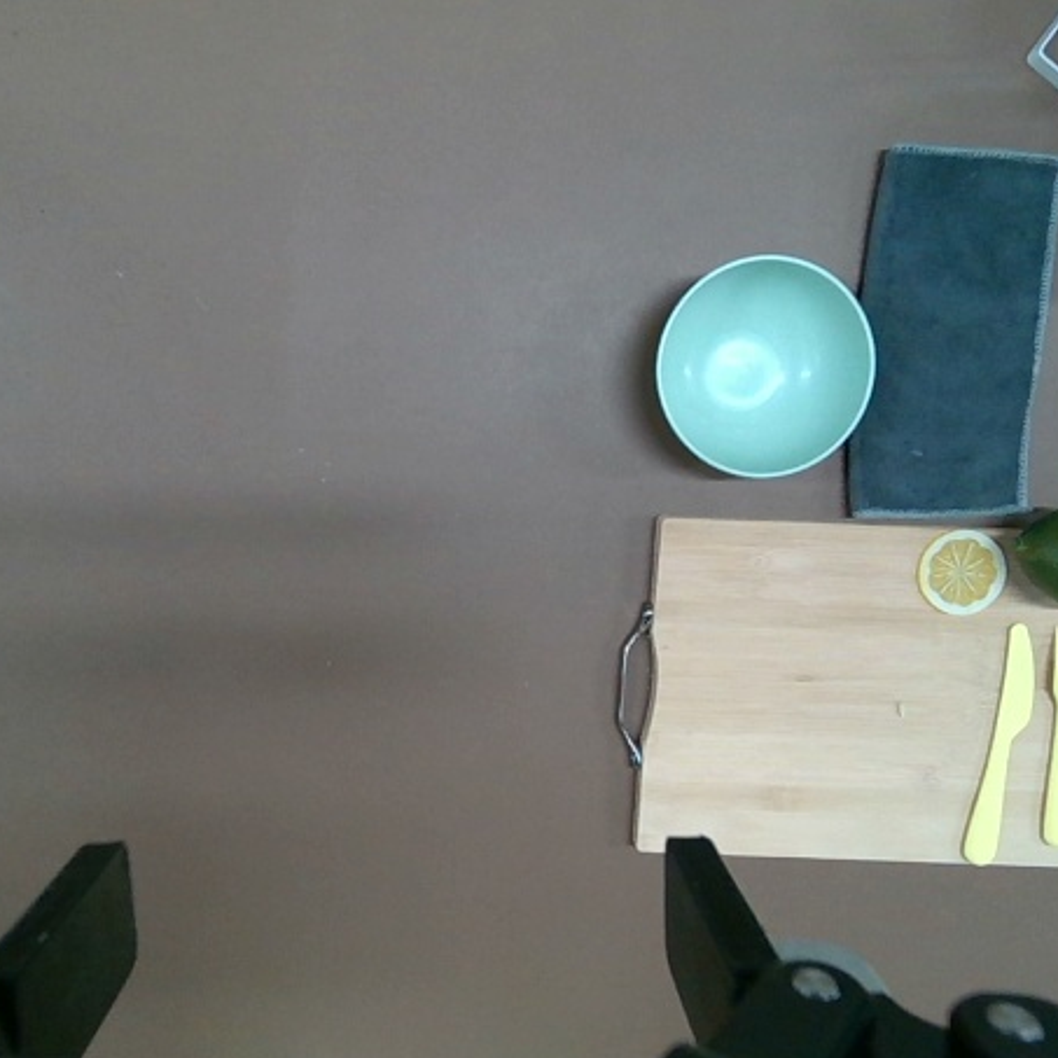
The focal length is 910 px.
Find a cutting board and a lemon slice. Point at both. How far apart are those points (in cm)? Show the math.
Cutting board: pixel (820, 713), depth ~ 61.5 cm
Lemon slice: pixel (961, 568), depth ~ 59.9 cm
Difference across the image ~ 13.3 cm
Depth difference = 61.5 - 59.9 = 1.6 cm
Straight-line distance = sqrt(difference across the image**2 + depth difference**2) = sqrt(13.3**2 + 1.6**2) = 13.4 cm
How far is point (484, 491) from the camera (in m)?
0.604
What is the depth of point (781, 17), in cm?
56.2
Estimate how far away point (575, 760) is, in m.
0.629
